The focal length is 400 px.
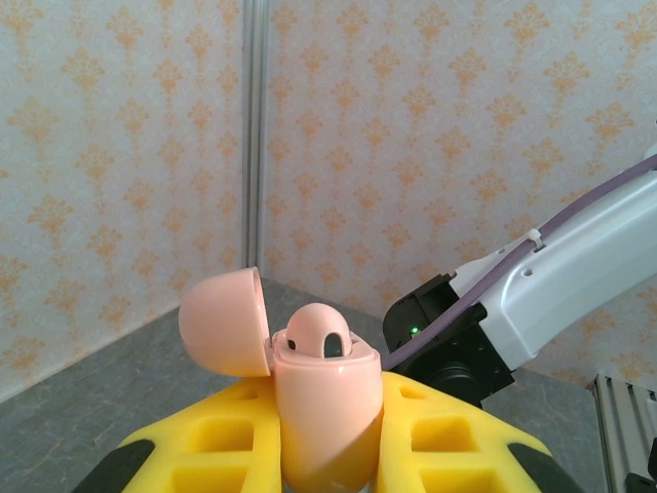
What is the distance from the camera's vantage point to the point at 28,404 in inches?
20.60

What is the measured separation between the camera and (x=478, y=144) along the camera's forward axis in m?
0.67

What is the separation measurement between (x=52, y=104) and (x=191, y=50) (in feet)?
0.84

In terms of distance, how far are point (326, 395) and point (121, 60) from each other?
26.09 inches

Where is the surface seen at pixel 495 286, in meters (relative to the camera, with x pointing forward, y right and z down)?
(0.247, 0.106, 0.024)

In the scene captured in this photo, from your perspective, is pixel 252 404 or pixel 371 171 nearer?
pixel 252 404

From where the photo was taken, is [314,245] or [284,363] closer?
[284,363]

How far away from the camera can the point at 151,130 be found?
0.66m

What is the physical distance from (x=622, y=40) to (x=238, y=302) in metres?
0.70

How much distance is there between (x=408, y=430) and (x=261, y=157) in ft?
2.78

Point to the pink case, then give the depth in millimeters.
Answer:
(323, 411), 68 millimeters

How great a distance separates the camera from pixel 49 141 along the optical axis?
525mm

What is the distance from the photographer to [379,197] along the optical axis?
0.78 metres

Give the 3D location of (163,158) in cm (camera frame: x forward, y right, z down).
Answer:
(69.1, -27.4, -15.2)

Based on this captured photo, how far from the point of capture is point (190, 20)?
66.6 cm

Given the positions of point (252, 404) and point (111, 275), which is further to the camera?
point (111, 275)

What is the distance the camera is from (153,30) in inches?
24.15

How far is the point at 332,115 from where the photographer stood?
0.78 m
